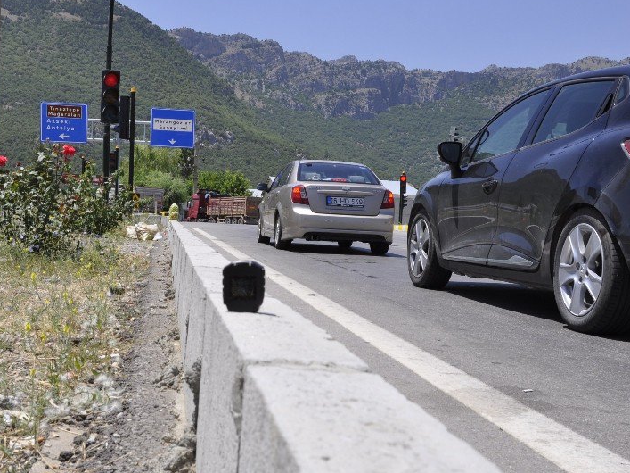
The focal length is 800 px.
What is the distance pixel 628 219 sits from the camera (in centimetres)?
465

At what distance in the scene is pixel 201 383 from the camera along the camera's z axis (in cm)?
258

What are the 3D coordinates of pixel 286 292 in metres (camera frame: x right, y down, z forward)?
(-0.25, 0.49, 7.05)

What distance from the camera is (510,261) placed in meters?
5.93

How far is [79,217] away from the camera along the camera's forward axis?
9.15m

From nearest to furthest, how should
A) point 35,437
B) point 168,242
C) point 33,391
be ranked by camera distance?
1. point 35,437
2. point 33,391
3. point 168,242

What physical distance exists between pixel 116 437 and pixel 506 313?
12.5ft

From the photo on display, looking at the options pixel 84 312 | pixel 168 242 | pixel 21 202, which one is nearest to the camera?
pixel 84 312

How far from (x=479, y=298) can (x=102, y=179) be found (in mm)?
7817

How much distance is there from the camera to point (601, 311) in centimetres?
494

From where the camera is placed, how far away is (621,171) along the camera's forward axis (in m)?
4.73

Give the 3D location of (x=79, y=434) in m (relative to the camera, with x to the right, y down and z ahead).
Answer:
(-1.00, 0.84, 3.31)

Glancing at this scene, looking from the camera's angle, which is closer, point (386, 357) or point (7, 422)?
point (7, 422)

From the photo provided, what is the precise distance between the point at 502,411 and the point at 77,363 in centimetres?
218

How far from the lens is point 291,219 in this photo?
1337cm

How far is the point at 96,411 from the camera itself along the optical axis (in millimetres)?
3551

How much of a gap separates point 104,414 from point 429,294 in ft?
14.2

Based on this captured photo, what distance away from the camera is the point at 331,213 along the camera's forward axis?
526 inches

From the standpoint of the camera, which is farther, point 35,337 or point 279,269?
point 279,269

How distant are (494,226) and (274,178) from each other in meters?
9.84

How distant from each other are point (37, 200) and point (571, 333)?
598cm

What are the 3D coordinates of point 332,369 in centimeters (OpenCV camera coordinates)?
(4, 29, 172)
